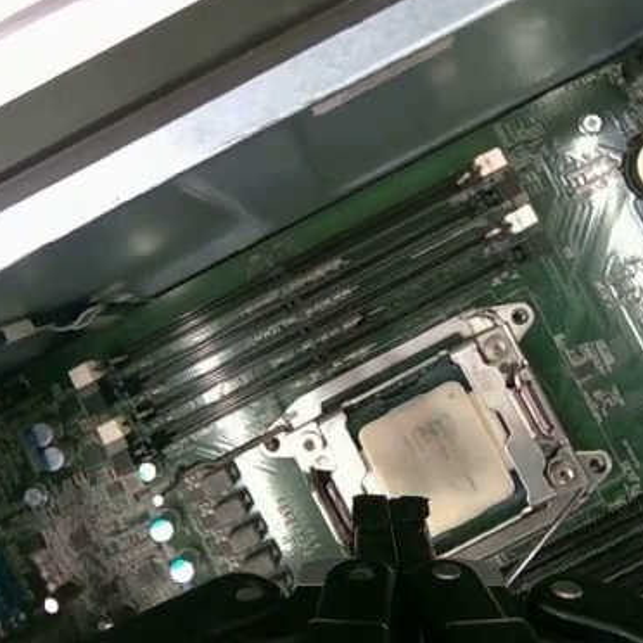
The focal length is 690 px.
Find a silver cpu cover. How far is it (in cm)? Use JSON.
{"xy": [446, 420], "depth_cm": 22.3}
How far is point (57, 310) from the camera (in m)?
0.205
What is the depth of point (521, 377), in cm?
22.6
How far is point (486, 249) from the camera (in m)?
0.231
